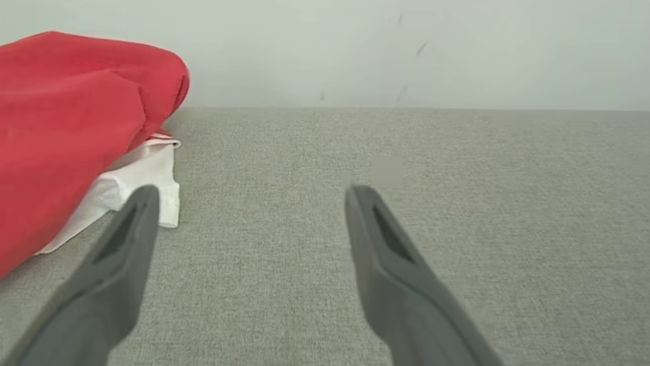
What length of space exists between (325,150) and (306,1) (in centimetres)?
25.1

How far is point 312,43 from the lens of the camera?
55.9cm

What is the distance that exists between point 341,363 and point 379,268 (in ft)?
0.495

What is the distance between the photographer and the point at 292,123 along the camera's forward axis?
15.69 inches

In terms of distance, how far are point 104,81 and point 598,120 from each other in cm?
41.5

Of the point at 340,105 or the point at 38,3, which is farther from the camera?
the point at 340,105

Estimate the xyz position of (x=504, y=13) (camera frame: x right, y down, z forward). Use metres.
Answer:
(0.206, -0.197, 0.569)

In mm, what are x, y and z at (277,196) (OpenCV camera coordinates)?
(-31, 9, 306)

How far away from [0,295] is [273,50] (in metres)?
0.412

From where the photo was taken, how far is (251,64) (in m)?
0.565

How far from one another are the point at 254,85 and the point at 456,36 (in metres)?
0.249

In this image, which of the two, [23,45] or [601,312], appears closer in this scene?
[601,312]

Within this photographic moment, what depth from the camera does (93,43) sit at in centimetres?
31.6

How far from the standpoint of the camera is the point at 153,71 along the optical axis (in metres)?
0.345

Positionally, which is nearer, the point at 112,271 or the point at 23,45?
the point at 112,271

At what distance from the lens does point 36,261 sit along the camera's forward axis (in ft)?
0.809

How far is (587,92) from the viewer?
0.648 metres

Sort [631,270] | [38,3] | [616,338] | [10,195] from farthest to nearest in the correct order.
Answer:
[38,3]
[631,270]
[616,338]
[10,195]

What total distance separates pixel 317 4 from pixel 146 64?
0.255 metres

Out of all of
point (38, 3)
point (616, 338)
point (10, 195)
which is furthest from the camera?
point (38, 3)

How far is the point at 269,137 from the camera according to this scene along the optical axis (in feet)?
1.225

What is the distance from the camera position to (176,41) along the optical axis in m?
0.534

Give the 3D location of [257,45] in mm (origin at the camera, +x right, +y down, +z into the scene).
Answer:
(-81, -166, 551)
